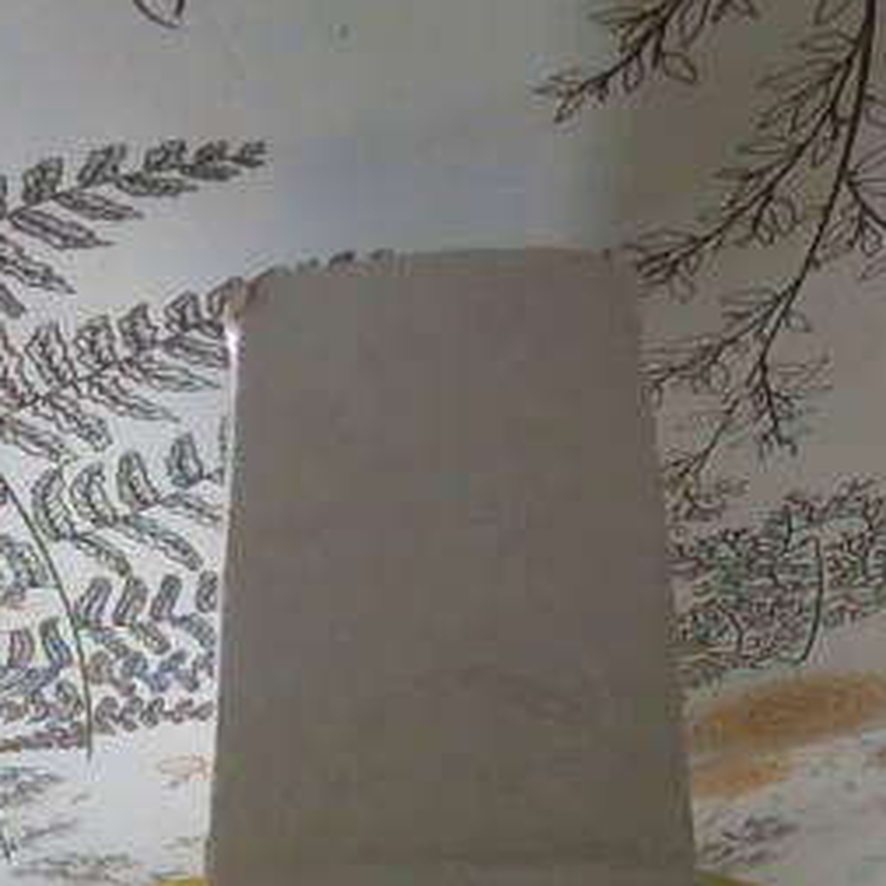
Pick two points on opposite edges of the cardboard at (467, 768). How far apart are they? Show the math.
Actual size ≈ 2.8 cm
Edge pixels: (218, 768), (684, 768)
Size in pixels = 684 − 218 = 466 px
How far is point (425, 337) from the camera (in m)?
0.093
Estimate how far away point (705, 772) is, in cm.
27.0
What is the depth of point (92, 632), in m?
0.169
